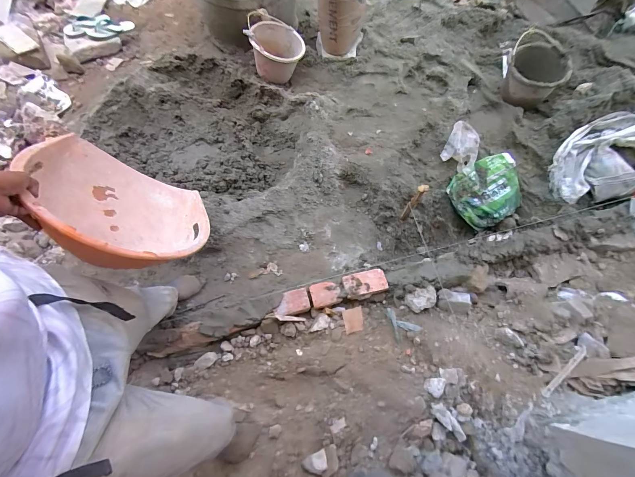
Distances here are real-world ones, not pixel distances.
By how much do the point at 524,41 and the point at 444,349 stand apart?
4.951 ft

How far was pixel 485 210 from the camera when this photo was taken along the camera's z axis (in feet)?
4.42

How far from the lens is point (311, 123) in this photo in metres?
1.44

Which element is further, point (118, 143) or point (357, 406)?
point (118, 143)

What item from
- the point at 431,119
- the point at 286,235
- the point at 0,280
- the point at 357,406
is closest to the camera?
the point at 0,280

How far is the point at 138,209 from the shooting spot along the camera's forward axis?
901 mm

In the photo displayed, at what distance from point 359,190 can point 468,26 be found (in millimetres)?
1158

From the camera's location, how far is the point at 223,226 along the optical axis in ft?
4.12

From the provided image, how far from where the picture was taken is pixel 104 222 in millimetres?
815

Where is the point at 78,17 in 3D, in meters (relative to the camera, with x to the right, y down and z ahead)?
(-1.490, -1.382, 1.874)

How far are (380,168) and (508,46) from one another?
995 mm

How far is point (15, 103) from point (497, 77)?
8.320 feet

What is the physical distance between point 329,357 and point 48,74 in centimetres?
219.1

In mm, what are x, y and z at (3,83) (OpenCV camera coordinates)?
(-1657, -817, 1586)

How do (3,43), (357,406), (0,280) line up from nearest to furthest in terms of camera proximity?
1. (0,280)
2. (357,406)
3. (3,43)

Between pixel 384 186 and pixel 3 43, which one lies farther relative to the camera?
pixel 3 43

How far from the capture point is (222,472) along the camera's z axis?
2.957 ft

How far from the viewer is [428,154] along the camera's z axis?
4.668 ft

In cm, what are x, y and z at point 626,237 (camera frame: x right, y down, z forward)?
(126.3, -0.3, 120.3)

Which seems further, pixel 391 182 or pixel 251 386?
pixel 391 182

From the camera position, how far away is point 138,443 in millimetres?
462

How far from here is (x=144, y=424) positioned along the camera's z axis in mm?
479

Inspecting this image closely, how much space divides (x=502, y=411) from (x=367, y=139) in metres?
1.19
